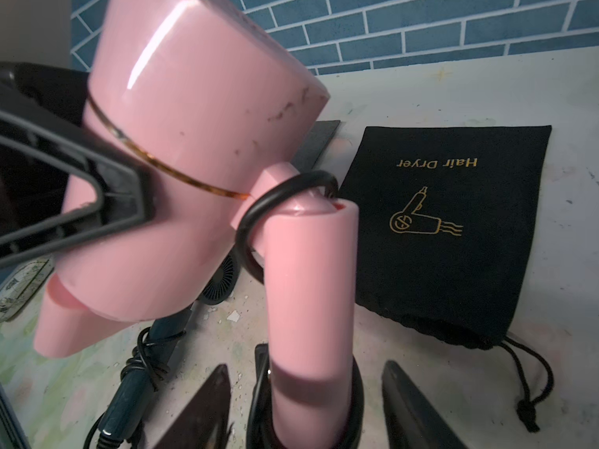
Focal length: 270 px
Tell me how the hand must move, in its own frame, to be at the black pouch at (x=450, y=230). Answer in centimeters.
right 15.4 cm / down 4.2 cm / forward 18.0 cm
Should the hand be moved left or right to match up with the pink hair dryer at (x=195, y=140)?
left
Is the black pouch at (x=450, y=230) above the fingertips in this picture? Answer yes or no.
yes
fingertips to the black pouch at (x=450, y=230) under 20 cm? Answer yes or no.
no
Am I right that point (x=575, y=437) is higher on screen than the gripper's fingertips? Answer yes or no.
no
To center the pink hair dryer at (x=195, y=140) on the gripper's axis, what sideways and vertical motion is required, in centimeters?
left 2.7 cm / up 7.5 cm
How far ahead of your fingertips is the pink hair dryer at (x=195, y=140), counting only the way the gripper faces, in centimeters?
0.6 cm
